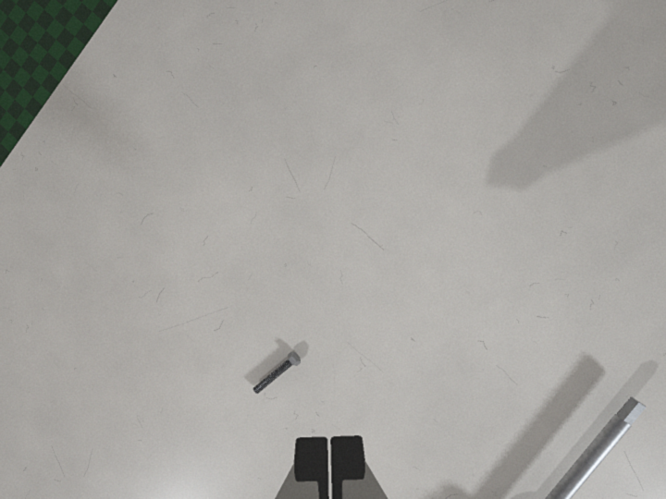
How far is the spot at <500, 208> displaced vertically from the end effector's aim, in the end effector frame?
=> 4.9 cm up
How far is the spot at <552, 247> displaced vertically from the end effector's aim, in the end effector frame?
=> 3.3 cm up
How far is the spot at <647, 310> displaced vertically from the end effector's aim, in the end effector frame?
=> 0.9 cm up
How far must the jaws travel forward to reach the level of the bolt?
=> 7.6 cm
can u tell if the spot at <552, 247> is left or right of gripper
=> Right
How far forward is the spot at <647, 310>, measured from the fingertips along where the gripper points?
=> 6.2 cm
The bolt, relative to the gripper: left side or right side?
=> Left
